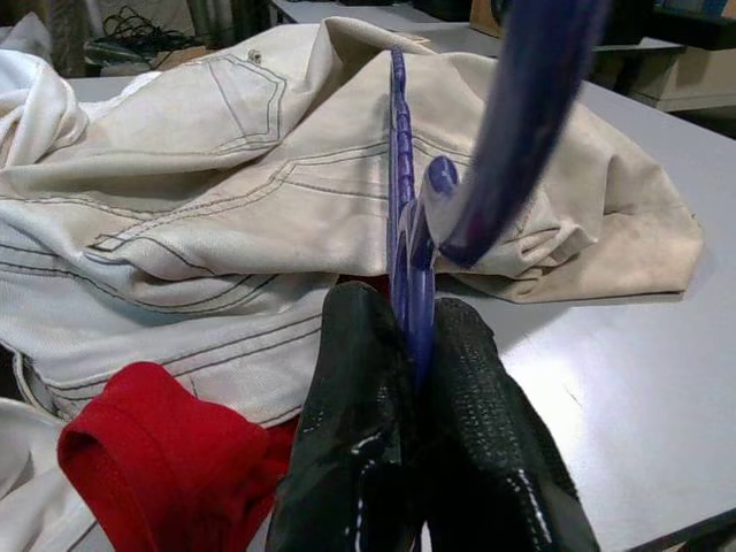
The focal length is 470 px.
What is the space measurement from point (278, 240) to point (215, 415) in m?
0.064

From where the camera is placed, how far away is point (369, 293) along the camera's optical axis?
0.275 ft

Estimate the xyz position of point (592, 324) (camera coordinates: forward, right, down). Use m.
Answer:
(0.271, 0.128, 0.028)

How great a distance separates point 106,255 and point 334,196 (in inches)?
4.87

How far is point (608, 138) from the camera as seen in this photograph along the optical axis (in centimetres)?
28.8

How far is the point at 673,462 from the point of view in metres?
0.202

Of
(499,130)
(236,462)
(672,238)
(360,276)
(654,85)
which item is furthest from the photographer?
(654,85)

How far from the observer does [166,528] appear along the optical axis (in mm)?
127

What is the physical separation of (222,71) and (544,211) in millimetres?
241

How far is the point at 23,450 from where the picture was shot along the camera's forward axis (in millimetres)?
181

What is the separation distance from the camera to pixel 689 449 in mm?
208

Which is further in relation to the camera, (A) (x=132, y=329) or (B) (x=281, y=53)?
(B) (x=281, y=53)

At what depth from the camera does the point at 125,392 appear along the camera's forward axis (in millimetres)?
143

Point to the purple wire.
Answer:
(400, 173)

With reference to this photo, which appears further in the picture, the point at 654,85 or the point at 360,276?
the point at 654,85

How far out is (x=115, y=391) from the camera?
0.472 feet

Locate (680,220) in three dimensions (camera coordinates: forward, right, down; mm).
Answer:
(323, 213, -38)
